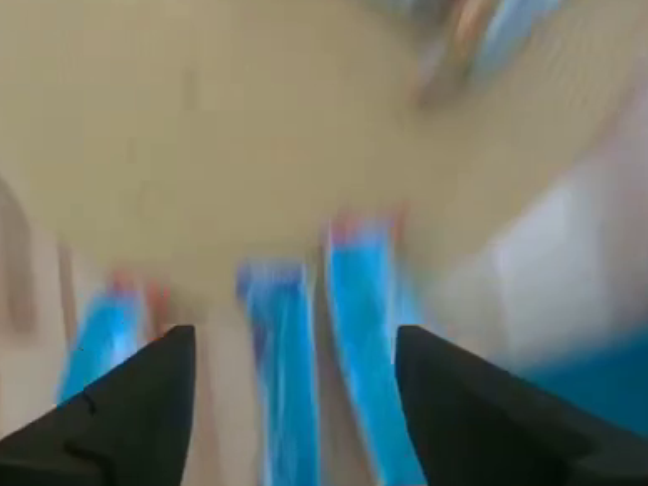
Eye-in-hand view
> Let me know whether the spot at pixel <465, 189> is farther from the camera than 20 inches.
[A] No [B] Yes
A
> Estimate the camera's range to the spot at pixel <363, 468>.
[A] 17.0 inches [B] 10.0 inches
B
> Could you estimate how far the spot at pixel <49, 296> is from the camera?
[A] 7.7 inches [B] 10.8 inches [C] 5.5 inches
B
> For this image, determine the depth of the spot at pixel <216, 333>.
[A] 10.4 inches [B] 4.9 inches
A
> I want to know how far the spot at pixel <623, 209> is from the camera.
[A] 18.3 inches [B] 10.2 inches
B
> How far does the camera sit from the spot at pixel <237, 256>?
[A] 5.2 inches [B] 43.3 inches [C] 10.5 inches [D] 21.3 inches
C
